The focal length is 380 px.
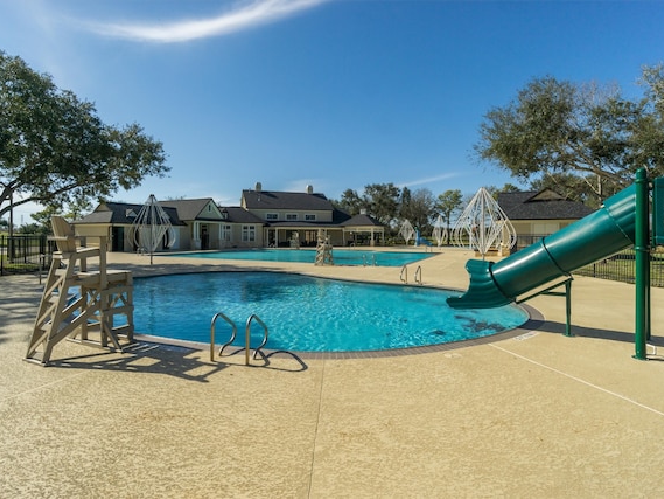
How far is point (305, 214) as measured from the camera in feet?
163

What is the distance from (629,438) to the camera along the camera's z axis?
327cm

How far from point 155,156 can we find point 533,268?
20769 millimetres

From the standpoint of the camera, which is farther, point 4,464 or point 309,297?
point 309,297

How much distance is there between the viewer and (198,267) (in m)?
19.7

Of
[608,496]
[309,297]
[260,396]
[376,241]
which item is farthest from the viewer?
[376,241]

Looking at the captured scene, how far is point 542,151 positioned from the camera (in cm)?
2105

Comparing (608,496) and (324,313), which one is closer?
(608,496)

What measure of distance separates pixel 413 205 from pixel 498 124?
41718 mm

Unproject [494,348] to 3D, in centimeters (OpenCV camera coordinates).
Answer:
(252, 155, 591)

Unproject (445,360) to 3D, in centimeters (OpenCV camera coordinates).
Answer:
(159, 156, 533)

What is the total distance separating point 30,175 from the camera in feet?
53.0

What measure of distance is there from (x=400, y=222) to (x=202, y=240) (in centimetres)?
3437

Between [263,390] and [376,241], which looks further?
[376,241]

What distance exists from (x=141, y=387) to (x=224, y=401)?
1105mm

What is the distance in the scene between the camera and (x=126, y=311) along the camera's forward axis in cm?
584

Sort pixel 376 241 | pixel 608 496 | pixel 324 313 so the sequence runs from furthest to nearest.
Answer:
pixel 376 241, pixel 324 313, pixel 608 496

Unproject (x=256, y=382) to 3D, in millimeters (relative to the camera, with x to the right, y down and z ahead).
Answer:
(-911, 1593, 4471)

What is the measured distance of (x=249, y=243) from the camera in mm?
43281

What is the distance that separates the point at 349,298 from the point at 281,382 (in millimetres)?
8339

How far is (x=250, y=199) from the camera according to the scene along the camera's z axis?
4835 centimetres

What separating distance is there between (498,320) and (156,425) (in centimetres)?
828

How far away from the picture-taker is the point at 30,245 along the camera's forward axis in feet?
80.0
